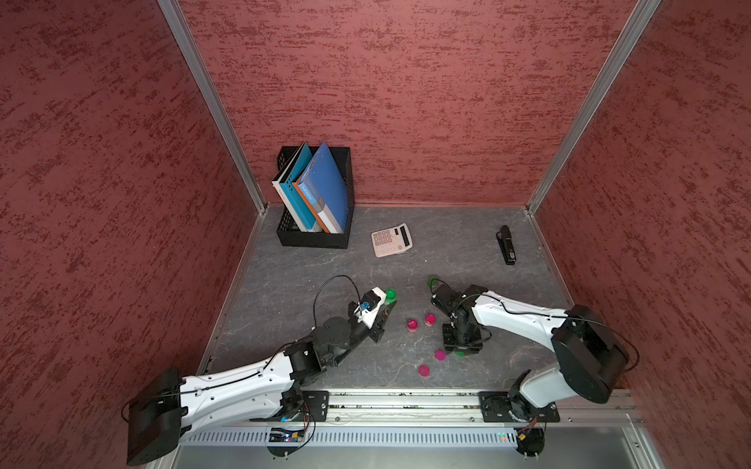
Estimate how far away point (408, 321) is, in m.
0.896
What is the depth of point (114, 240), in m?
0.587
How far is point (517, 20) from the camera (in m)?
0.742
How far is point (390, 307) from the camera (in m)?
0.689
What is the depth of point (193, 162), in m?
0.833
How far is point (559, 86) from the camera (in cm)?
87.9
